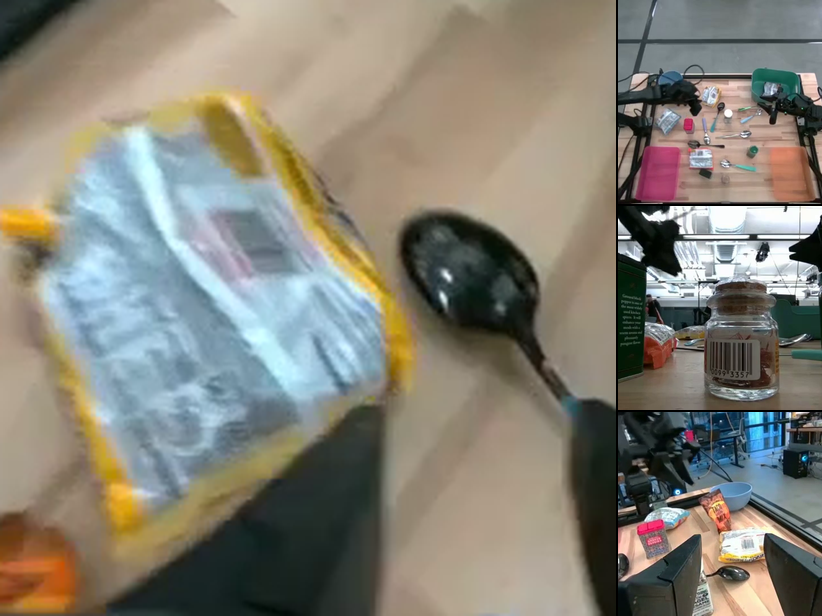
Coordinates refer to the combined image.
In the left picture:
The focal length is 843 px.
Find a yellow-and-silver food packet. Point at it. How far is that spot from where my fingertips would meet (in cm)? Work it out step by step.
Where the fingertips would meet: at (481, 437), depth ≈ 11.0 cm
Yellow-and-silver food packet: at (218, 296), depth ≈ 26.9 cm
Ahead = object depth − fingertip depth = 26.9 − 11.0 = 15.9 cm
Right of the fingertips ≈ -6.9 cm
Down from the fingertips ≈ -1.7 cm
Distance = √(ahead² + right² + down²) = √(15.9² + (-6.9)² + (-1.7)²) = 17.4 cm
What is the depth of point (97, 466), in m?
0.261
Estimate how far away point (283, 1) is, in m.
0.373
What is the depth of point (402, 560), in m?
0.278
